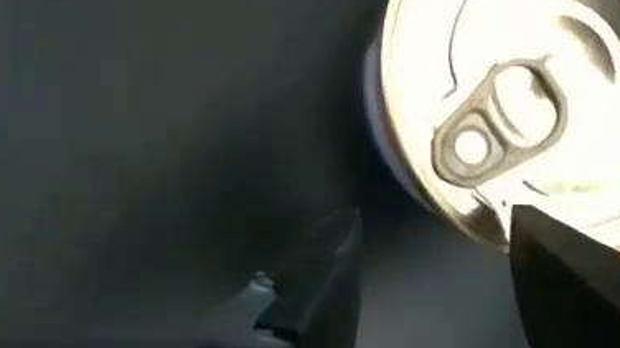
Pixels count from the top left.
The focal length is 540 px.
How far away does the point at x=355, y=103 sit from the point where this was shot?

About 15.1 cm.

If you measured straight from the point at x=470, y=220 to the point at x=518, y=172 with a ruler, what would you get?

About 1.6 cm.

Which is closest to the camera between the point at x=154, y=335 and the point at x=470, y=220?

The point at x=470, y=220.

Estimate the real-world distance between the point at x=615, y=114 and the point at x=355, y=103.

About 6.9 cm.

